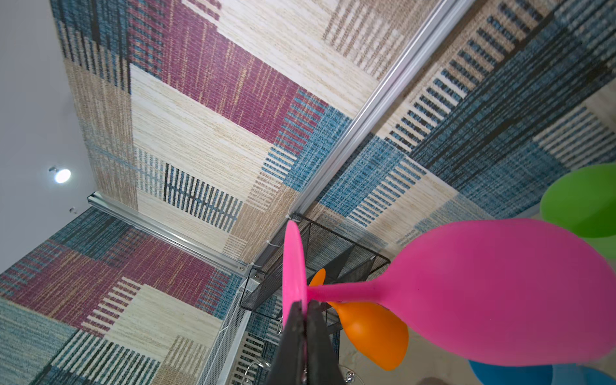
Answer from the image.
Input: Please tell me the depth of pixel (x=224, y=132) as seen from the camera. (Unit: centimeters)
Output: 47.8 cm
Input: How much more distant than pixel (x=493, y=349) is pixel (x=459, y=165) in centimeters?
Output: 33.7 cm
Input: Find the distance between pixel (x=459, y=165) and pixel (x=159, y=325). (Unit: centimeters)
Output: 84.4 cm
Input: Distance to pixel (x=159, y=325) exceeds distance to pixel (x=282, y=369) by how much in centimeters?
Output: 55.2 cm
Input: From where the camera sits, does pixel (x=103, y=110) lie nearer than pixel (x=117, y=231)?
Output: yes
